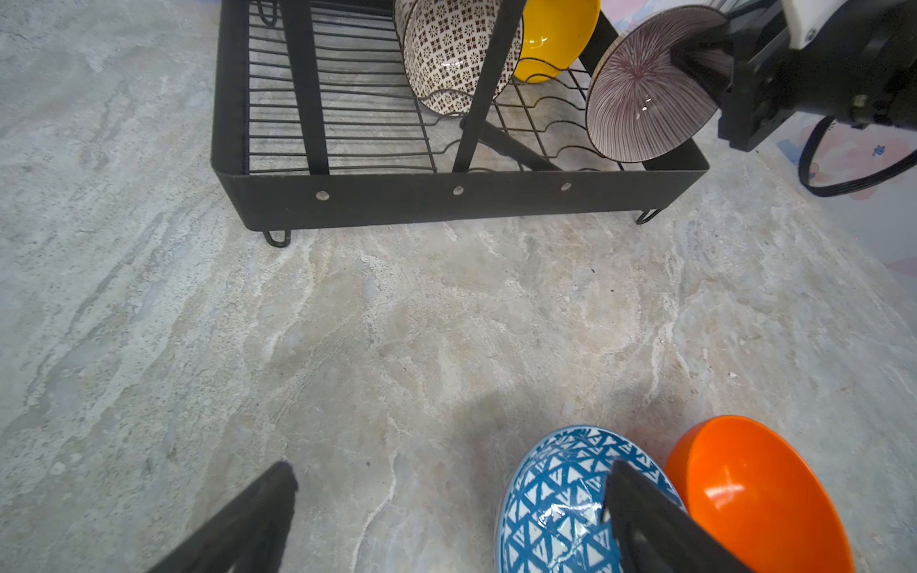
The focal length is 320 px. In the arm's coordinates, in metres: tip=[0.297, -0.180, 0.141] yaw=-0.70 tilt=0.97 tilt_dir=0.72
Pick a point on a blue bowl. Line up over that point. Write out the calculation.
Blue bowl: pixel (555, 495)
Where the gripper would land: (405, 479)
Offset right in the picture ≈ 0.096 m
Offset up in the picture ≈ -0.010 m
Picture right, in the arm's axes = (cos(yaw), sin(yaw)) = (cos(-0.70), sin(-0.70)) = (0.765, -0.644)
Picture up, in the arm's axes = (-sin(yaw), cos(yaw)) = (0.644, 0.765)
Move = offset right × picture right + offset up × picture up = 0.096 × (0.765, -0.644) + (-0.010) × (0.644, 0.765) = (0.067, -0.069) m
Target = tip + move = (0.297, -0.180) + (0.067, -0.069) = (0.364, -0.249) m
Distance to move = √(0.067² + (-0.069)²) = 0.096 m
Lined up before the move (within 0.02 m)? 0.096 ≥ 0.02, so no
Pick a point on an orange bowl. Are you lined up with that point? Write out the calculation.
Orange bowl: pixel (744, 495)
Where the gripper would land: (405, 479)
Offset right in the picture ≈ 0.238 m
Offset up in the picture ≈ -0.013 m
Picture right, in the arm's axes = (cos(yaw), sin(yaw)) = (cos(-0.70), sin(-0.70)) = (0.765, -0.644)
Picture up, in the arm's axes = (-sin(yaw), cos(yaw)) = (0.644, 0.765)
Move = offset right × picture right + offset up × picture up = 0.238 × (0.765, -0.644) + (-0.013) × (0.644, 0.765) = (0.174, -0.163) m
Target = tip + move = (0.297, -0.180) + (0.174, -0.163) = (0.471, -0.343) m
Distance to move = √(0.174² + (-0.163)²) = 0.238 m
Lined up (within 0.02 m)? 0.238 ≥ 0.02, so no
